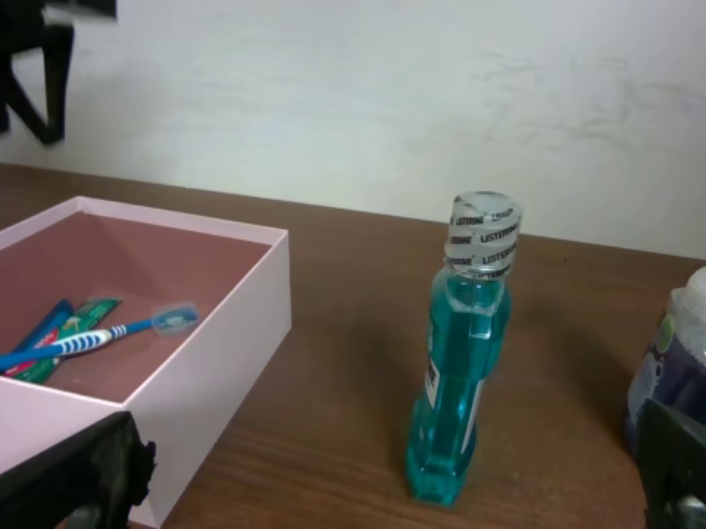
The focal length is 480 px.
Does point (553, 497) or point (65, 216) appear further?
point (65, 216)

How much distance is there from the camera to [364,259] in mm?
532

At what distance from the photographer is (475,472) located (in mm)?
294

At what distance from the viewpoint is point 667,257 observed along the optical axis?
0.566m

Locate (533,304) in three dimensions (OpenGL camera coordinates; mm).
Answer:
(178, -40, -465)

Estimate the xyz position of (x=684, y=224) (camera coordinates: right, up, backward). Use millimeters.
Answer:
(398, 49, -554)

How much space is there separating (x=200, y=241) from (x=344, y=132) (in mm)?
280

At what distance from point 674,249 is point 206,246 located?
54.4 centimetres

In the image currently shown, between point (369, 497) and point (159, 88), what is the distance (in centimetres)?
57.5

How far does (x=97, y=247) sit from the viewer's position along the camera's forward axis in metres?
0.418

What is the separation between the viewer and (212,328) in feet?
0.885

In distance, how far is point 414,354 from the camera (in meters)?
0.392

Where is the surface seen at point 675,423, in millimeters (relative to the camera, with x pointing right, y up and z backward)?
(54, -27, -77)

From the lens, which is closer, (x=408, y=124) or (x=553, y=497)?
(x=553, y=497)

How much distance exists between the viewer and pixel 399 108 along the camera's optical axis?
571mm

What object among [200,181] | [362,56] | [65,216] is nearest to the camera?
[65,216]

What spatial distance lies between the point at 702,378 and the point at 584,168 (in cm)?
35.7

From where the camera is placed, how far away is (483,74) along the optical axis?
530 mm

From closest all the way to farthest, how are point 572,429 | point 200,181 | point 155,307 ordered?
point 572,429 → point 155,307 → point 200,181

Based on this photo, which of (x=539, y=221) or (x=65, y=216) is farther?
(x=539, y=221)

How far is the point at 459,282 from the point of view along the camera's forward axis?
21.4 centimetres

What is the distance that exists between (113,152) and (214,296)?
0.401 meters

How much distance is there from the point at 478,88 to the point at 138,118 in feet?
1.486
